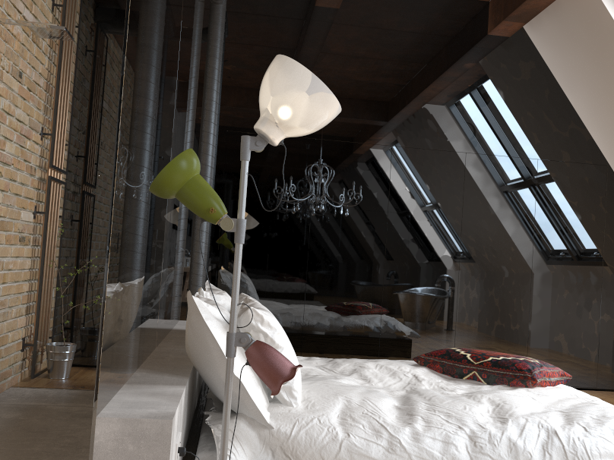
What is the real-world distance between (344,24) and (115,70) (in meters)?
1.96

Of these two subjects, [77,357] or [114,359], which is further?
[77,357]

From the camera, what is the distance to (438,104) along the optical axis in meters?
5.84

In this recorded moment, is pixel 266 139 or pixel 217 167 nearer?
pixel 266 139

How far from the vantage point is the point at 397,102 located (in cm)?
580

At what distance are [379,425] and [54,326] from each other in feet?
11.2

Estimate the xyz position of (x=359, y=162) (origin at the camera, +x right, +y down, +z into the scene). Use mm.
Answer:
(445, -574, 5747)

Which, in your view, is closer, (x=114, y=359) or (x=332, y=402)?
(x=114, y=359)

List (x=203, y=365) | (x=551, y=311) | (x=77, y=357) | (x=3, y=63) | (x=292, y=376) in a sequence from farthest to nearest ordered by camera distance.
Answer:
(x=551, y=311), (x=77, y=357), (x=3, y=63), (x=203, y=365), (x=292, y=376)

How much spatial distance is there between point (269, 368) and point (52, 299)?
11.6 feet

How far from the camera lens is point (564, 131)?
596cm

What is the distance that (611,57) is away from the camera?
5.14 m

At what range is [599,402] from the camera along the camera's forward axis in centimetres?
311

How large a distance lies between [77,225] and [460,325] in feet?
10.8

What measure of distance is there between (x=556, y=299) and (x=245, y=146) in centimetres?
460

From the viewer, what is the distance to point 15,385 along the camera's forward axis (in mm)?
4532

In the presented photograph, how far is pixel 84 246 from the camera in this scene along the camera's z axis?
548cm

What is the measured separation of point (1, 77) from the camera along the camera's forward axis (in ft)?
12.8

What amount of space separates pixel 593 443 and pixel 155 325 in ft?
6.36

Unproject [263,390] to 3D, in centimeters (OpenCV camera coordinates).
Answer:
(-16, 61, 255)

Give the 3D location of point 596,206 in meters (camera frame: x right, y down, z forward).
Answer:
(2.58, -0.21, 5.96)

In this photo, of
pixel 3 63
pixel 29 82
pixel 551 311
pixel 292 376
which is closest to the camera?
pixel 292 376

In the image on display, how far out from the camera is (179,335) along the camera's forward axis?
3.79 metres
